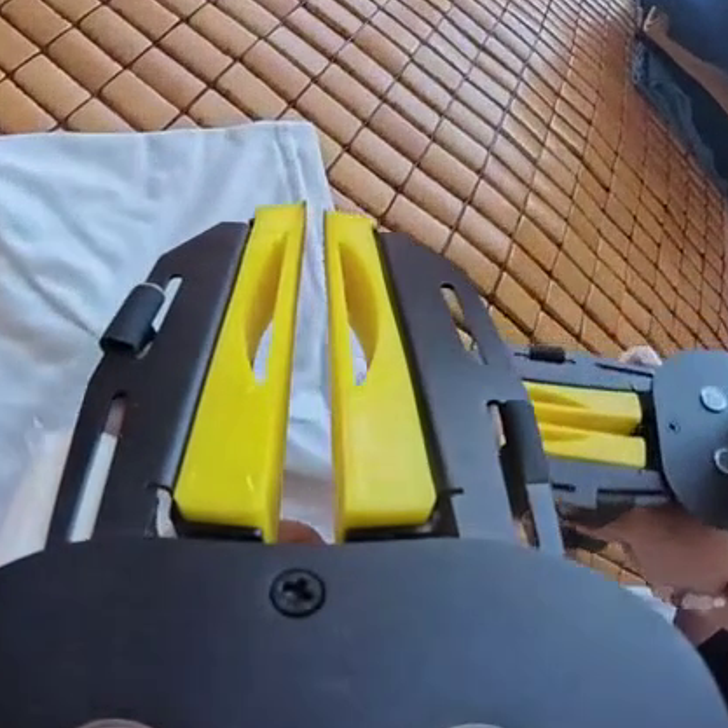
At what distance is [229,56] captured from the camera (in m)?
0.223

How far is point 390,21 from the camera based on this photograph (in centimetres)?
28.0

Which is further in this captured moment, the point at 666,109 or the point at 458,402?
the point at 666,109

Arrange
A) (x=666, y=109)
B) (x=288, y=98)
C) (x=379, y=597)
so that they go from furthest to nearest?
(x=666, y=109) > (x=288, y=98) > (x=379, y=597)

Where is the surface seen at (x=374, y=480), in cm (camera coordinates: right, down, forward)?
(0.2, 1.7, 7.2)

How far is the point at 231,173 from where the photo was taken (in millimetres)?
220

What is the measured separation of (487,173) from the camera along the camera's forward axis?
11.86 inches

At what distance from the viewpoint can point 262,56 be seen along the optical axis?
233mm

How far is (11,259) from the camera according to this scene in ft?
0.525

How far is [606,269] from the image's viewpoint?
351 millimetres

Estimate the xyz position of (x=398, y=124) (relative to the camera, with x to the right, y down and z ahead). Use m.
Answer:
(0.023, -0.142, 0.272)

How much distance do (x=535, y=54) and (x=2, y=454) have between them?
458 mm

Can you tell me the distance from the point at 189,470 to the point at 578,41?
52.2cm

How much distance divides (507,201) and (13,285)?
28.6 cm

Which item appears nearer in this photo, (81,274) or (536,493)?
(536,493)

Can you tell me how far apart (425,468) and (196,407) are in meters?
0.036

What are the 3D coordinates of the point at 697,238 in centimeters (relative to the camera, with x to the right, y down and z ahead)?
(35.1, -10.5, 44.1)

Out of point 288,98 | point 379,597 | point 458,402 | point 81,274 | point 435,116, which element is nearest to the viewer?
point 379,597

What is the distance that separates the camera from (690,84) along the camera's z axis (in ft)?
1.351

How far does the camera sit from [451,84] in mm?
298

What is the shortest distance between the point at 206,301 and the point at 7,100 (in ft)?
0.619

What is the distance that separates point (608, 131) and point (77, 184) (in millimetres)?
429
